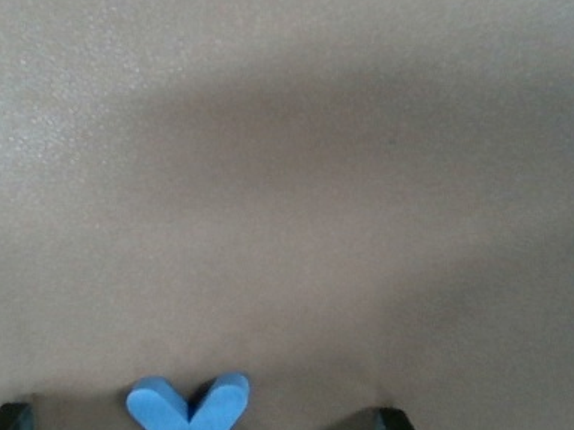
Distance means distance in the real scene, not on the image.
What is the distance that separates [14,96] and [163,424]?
8.5 cm

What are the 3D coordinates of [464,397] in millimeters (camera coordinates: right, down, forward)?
(43, 45, 145)

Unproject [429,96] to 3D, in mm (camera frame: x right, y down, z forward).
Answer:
(32, -27, 133)

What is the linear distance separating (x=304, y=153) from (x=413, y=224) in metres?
0.031

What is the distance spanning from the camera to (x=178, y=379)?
0.142 meters

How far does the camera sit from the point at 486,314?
14.2 centimetres

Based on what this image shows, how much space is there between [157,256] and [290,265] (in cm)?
3.2

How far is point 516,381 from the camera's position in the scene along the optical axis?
0.145 metres

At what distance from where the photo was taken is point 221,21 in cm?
12.9

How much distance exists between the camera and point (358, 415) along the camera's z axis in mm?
145

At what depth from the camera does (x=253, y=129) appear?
0.436ft

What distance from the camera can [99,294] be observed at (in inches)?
5.43

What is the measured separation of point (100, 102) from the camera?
13.0cm

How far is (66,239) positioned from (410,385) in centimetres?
9.1

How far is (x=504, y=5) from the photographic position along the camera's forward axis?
0.131 meters

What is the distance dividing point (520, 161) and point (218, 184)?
0.069 meters

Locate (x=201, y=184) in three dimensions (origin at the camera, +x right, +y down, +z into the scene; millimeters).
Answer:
(-20, -7, 134)
